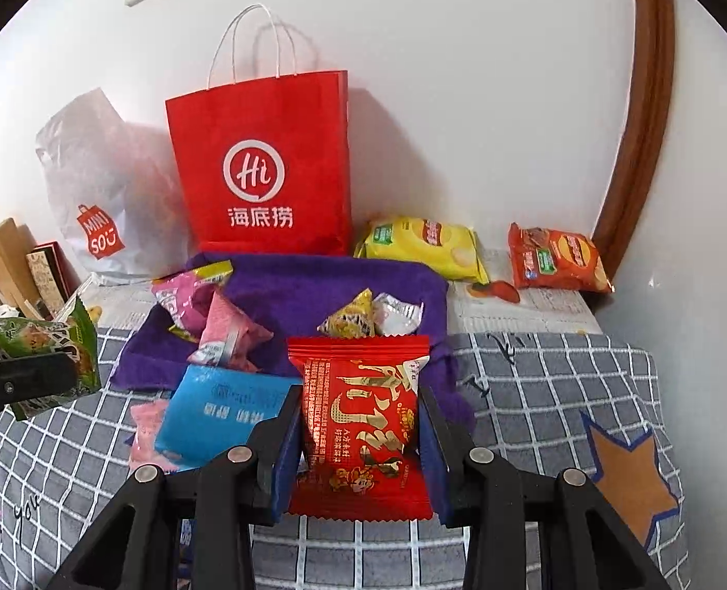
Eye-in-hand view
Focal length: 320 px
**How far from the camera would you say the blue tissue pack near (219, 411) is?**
Estimated at 20.9 cm.

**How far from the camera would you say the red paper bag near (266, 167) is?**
Estimated at 35.4 cm.

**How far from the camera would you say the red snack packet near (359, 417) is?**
Estimated at 9.7 cm.

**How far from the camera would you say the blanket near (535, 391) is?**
Estimated at 29.1 cm.

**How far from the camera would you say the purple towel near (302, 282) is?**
Estimated at 42.2 cm.

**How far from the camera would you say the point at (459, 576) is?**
Estimated at 15.8 cm.

